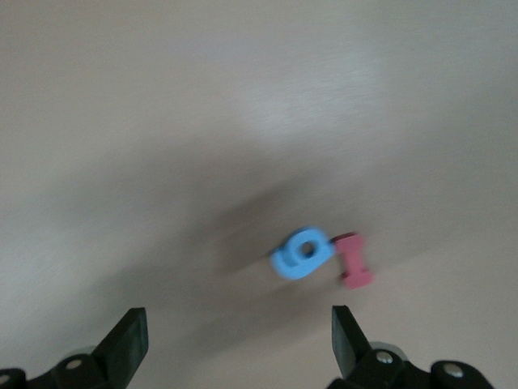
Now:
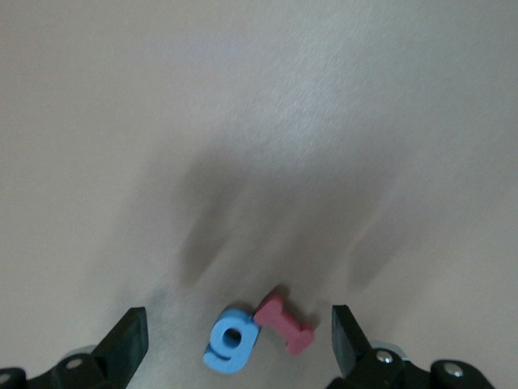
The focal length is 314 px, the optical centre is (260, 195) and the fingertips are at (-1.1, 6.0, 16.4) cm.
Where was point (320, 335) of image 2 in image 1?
[377, 281]
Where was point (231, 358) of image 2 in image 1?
[297, 265]
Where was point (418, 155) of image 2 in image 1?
out of view
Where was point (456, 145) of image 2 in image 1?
out of view
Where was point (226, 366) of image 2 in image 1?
[289, 270]
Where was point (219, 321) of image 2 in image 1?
[301, 232]
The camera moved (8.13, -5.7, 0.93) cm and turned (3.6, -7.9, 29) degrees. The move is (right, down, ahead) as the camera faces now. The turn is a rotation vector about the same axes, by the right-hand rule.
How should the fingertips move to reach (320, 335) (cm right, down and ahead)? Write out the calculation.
Same point in image 1: (377, 281)
Lens distortion: small
With the camera's turn undone = (377, 281) rotated by (-3.6, 7.9, -29) degrees = (465, 223)
Parallax in x = 465 - 320 = 145 px
Pixels from centre = 465 - 260 = 205 px
Depth = (focal length × move right - pixels from centre × move ahead) / parallax = (314 × 8.13 - 205 × 0.93) / 145 = (2552.82 - 190.65) / 145 = 2362.17 / 145 = 16.3 cm
Right of the camera = (x - centre x) × depth / focal length = (320 - 260) × 16.3 / 314 = 3.1 cm
Down from the camera = (y - centre y) × depth / focal length = (335 - 195) × 16.3 / 314 = 7.3 cm
Offset = (right, down, depth) - fingertips = (3.1, 7.3, 16.3) - (-1.1, 6.0, 16.4) = (4.2, 1.3, -0.1) cm
Between the fingers? maybe
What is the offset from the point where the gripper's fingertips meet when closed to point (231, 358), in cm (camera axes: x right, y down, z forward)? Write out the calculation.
Same point in image 1: (297, 265)
Lens distortion: small
With the camera's turn undone = (297, 265) rotated by (-3.6, 7.9, -29) degrees = (377, 249)
Parallax in x = 377 - 231 = 146 px
Pixels from centre = 377 - 260 = 117 px
Depth = (focal length × move right - pixels from centre × move ahead) / parallax = (314 × 8.13 - 117 × 0.93) / 146 = (2552.82 - 108.81) / 146 = 2444.01 / 146 = 16.7 cm
Right of the camera = (x - centre x) × depth / focal length = (231 - 260) × 16.7 / 314 = -1.5 cm
Down from the camera = (y - centre y) × depth / focal length = (358 - 195) × 16.7 / 314 = 8.7 cm
Offset = (right, down, depth) - fingertips = (-1.5, 8.7, 16.7) - (-1.1, 6.0, 16.4) = (-0.4, 2.7, 0.3) cm
Between the fingers? no
